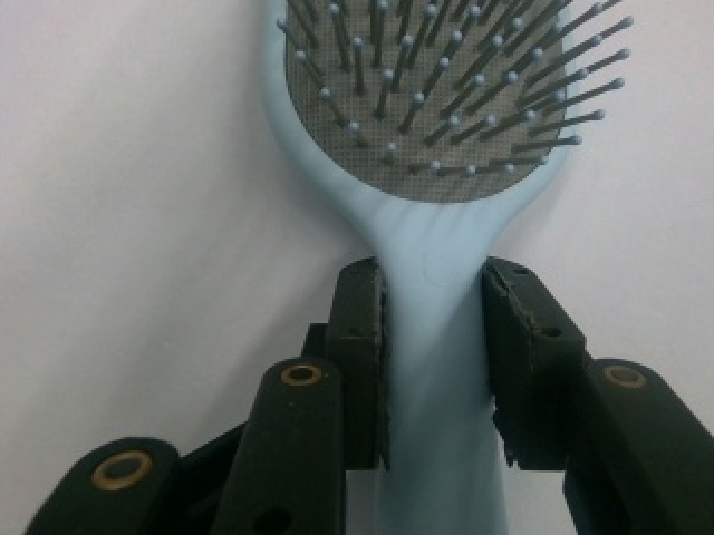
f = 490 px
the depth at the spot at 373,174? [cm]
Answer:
about 8.9 centimeters
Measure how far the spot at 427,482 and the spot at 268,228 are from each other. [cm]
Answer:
about 6.6 centimeters
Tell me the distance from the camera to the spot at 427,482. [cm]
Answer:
about 8.1 centimeters
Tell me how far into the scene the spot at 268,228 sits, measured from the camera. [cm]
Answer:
about 11.6 centimeters
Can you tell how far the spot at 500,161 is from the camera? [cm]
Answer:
about 8.8 centimeters
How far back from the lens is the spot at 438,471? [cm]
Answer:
about 8.1 centimeters
